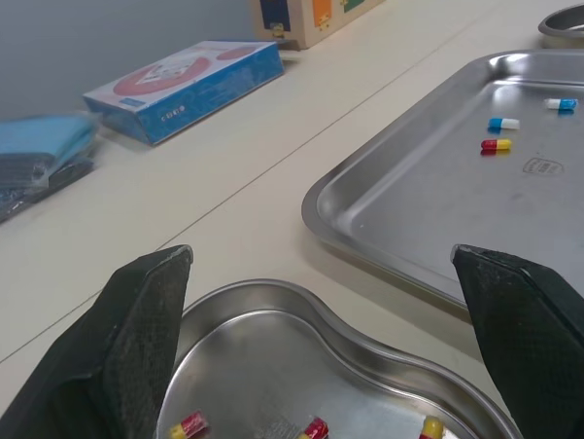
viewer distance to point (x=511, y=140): 11.5 in.
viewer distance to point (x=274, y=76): 20.7 in.
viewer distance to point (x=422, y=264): 8.7 in.
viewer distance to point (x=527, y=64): 13.7 in.
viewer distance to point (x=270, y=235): 10.6 in.
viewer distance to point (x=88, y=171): 17.1 in.
